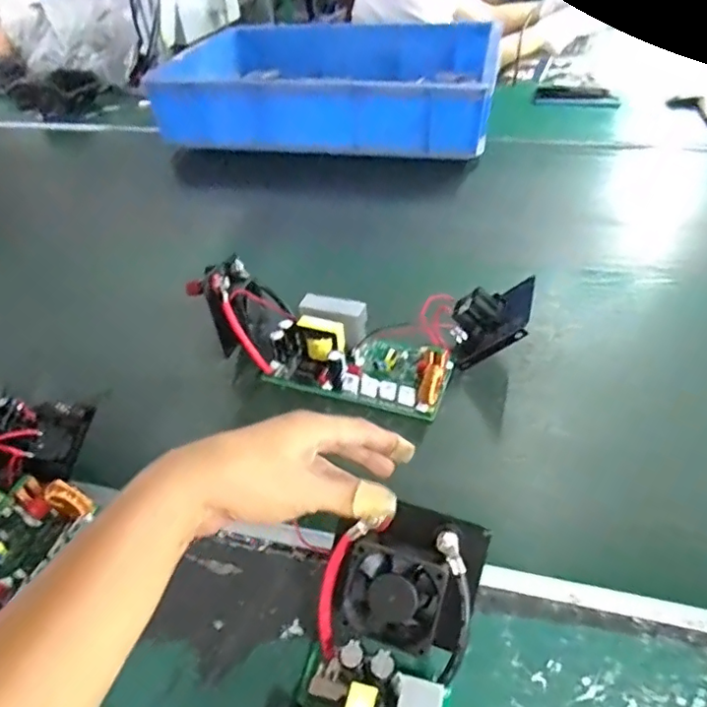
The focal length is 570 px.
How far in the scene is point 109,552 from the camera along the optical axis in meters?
0.274

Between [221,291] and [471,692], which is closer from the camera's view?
[471,692]

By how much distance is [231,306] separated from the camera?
57.8 cm

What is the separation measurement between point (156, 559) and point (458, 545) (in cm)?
18.1

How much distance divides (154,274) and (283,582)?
84.2 centimetres

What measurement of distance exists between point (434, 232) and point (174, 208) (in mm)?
501

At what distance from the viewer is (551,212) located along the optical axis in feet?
3.225

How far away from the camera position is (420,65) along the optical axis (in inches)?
46.35

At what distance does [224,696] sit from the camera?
0.382 m

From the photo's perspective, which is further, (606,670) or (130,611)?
(606,670)

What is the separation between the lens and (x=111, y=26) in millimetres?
1265

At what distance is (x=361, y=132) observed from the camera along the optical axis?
2.938 ft

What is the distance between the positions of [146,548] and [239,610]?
0.163 metres

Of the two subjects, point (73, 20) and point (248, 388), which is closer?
point (248, 388)

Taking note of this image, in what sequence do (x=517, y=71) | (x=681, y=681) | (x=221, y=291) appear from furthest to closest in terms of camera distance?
(x=517, y=71) → (x=221, y=291) → (x=681, y=681)

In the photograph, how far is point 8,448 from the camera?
47.6cm

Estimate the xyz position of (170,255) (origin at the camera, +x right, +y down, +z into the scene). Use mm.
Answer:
(-353, -190, 1101)

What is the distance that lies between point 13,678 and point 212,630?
0.600ft

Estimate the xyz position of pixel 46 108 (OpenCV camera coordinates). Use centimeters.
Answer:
(-63.3, -50.5, 117.4)

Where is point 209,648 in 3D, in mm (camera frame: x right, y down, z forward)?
(-102, 209, 403)

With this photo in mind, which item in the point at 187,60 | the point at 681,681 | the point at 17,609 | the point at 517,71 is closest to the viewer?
the point at 17,609

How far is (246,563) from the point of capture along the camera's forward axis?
17.66 inches

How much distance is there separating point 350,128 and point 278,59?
0.400m
